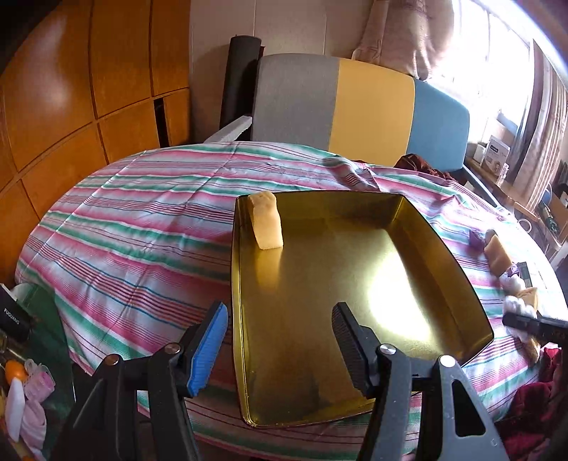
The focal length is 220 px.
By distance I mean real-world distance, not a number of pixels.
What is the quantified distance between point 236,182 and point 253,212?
0.197 metres

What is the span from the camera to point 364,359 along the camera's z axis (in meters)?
0.071

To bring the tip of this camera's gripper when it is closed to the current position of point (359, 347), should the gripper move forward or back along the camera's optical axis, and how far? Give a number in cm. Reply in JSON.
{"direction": "back", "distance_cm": 5.3}

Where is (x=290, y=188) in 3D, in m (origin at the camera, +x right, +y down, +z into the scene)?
(0.021, -0.113, 0.406)

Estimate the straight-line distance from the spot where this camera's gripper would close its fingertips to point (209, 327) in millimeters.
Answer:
51

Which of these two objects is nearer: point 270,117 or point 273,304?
point 273,304

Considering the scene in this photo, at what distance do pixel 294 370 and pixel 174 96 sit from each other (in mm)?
1329

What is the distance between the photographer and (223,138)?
0.670 meters

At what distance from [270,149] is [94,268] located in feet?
1.507

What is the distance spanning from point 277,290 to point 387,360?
0.614 ft

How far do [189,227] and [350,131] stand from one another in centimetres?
86.6

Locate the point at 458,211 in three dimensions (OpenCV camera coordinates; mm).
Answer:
(473, -96, 426)

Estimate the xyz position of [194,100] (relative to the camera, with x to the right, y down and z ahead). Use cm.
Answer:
(-53.8, -93.6, 107.7)

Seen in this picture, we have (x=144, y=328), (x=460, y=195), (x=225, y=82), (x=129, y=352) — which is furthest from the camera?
(x=225, y=82)

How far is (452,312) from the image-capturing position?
215 millimetres

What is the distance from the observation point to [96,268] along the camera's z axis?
0.249 meters

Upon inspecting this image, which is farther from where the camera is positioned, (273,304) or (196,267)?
(196,267)

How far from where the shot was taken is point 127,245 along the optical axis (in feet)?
0.949

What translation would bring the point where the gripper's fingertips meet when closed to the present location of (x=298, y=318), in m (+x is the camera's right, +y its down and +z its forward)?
(0.021, 0.042, 0.094)

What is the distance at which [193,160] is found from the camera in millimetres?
493

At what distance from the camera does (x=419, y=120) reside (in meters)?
0.740

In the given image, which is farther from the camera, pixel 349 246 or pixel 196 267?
pixel 349 246

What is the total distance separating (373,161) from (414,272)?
2.691 ft

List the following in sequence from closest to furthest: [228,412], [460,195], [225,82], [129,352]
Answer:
[228,412]
[129,352]
[460,195]
[225,82]

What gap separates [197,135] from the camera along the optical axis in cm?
123.1

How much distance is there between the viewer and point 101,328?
0.612 feet

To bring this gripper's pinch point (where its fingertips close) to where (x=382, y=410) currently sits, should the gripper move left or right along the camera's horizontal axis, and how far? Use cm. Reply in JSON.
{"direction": "right", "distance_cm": 3.0}
